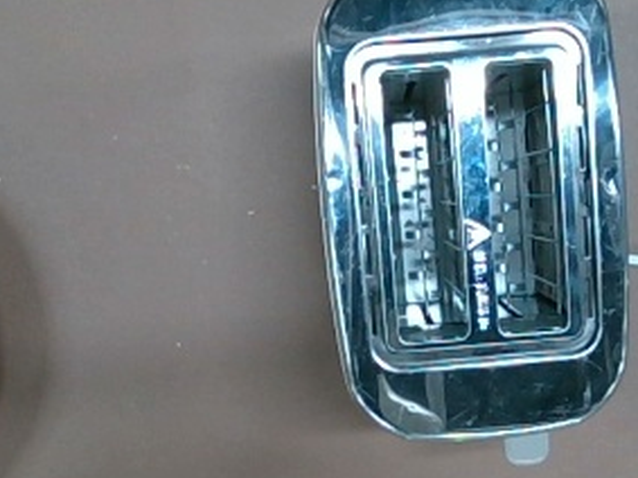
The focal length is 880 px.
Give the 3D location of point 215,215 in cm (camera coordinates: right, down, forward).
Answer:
(-7.3, -1.6, 63.5)

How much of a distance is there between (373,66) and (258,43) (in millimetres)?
201

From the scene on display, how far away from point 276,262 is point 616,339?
10.46 inches

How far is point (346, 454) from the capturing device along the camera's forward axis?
0.64 meters

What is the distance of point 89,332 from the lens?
0.65m

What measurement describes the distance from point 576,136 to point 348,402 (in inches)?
11.09

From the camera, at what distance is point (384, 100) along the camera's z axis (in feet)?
1.49

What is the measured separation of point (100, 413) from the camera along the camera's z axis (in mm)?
648

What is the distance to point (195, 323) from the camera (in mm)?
640

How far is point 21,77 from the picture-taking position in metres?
0.64

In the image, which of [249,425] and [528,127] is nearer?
[528,127]

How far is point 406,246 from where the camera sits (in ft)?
1.64

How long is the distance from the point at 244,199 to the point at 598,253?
274mm

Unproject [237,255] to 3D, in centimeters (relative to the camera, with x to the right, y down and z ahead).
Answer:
(-5.8, 1.3, 63.5)

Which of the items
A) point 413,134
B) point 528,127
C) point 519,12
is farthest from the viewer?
point 413,134

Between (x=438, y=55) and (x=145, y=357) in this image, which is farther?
(x=145, y=357)

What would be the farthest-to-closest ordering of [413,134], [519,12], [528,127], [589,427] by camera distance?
1. [589,427]
2. [413,134]
3. [528,127]
4. [519,12]

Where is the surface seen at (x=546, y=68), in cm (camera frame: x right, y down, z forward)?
(11.5, -8.5, 44.0)

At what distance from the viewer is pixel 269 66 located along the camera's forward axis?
0.63 m

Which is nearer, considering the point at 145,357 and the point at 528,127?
the point at 528,127

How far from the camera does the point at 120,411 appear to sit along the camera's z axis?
2.123 ft

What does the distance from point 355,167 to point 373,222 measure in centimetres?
2.9

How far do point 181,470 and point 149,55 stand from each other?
11.84 inches
